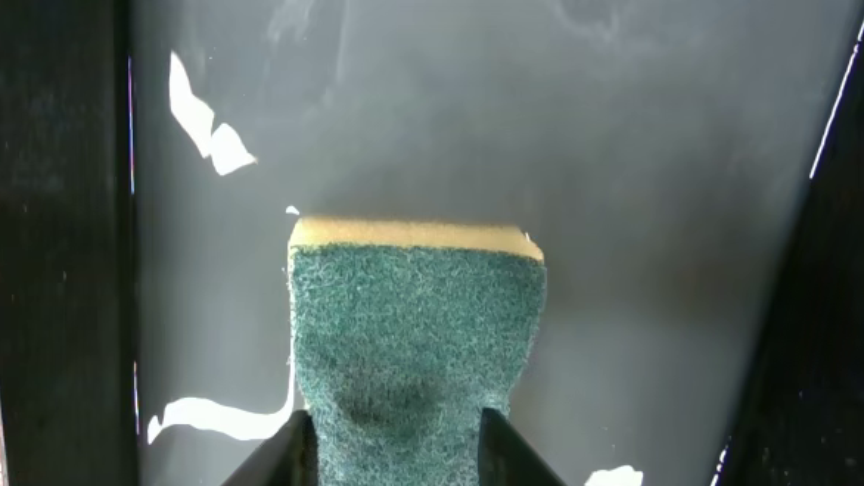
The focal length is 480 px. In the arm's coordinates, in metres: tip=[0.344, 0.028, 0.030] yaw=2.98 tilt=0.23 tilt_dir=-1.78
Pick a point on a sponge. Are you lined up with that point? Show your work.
Sponge: pixel (417, 293)
Going straight down, the gripper lands at: (392, 410)
Error right in the picture ~ 0.005 m
Error up in the picture ~ 0.027 m
Picture right, in the arm's axes = (cos(yaw), sin(yaw)) = (cos(2.98), sin(2.98)) = (-0.987, 0.161)
Picture up, in the arm's axes = (-sin(yaw), cos(yaw)) = (-0.161, -0.987)
Move = error right * picture right + error up * picture up = 0.005 * (-0.987, 0.161) + 0.027 * (-0.161, -0.987) = (-0.009, -0.026) m
New position = tip + move = (0.344, 0.028) + (-0.009, -0.026) = (0.335, 0.002) m
Distance to move = sqrt((-0.009)**2 + (-0.026)**2) = 0.028 m
Lined up (within 0.02 m)? 0.028 >= 0.02, so no
